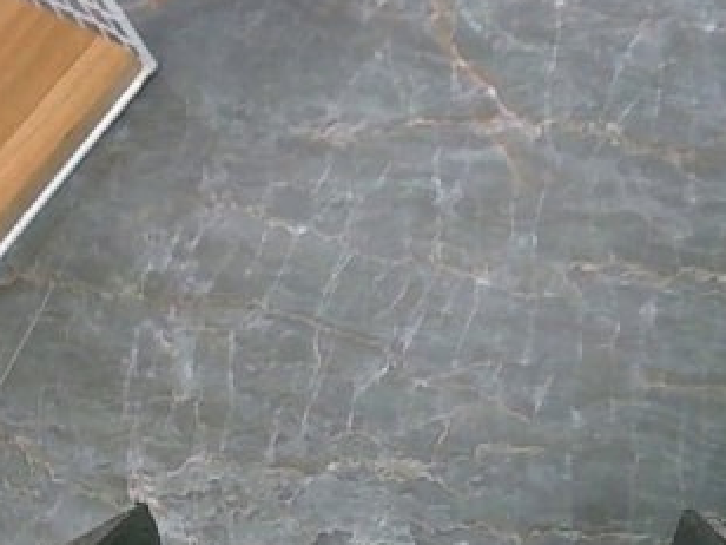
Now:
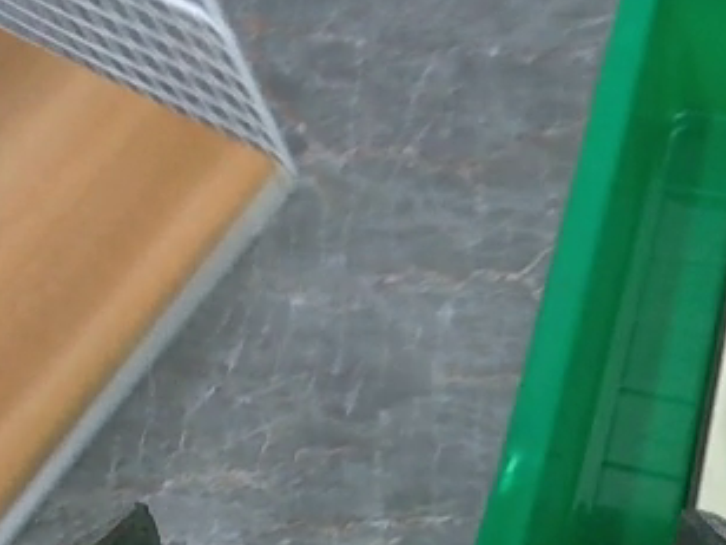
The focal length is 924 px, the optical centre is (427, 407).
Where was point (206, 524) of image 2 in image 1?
[373, 515]
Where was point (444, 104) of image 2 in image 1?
[652, 80]
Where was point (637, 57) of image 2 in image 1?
out of view
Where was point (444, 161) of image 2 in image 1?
[650, 143]
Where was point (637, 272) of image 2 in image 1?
out of view
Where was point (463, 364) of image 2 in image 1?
[667, 368]
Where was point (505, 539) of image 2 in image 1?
out of view
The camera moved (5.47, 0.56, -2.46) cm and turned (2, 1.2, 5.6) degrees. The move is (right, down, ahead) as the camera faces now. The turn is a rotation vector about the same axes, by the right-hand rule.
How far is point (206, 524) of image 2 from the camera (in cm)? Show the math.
Match in image 1: (373, 515)
Lens distortion: small
With the camera's turn undone = (373, 515) rotated by (-2, -1.2, -5.6) degrees = (366, 554)
Disparity in x = 366 - 206 = 160 px
Pixels from centre = 366 - 427 = -61 px
Depth = (focal length * move right - pixels from centre * move ahead) / disparity = (924 * 5.47 - (-61) * (-2.46)) / 160 = (5054.28 - 150.06) / 160 = 4904.22 / 160 = 30.7 cm
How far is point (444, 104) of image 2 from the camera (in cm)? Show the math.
Match in image 1: (652, 80)
Lens distortion: small
With the camera's turn undone = (652, 80) rotated by (-2, -1.2, -5.6) degrees = (598, 98)
Disparity in x = 598 - 444 = 154 px
Pixels from centre = 598 - 427 = 171 px
Depth = (focal length * move right - pixels from centre * move ahead) / disparity = (924 * 5.47 - 171 * (-2.46)) / 154 = (5054.28 - (-420.66)) / 154 = 5474.94 / 154 = 35.6 cm
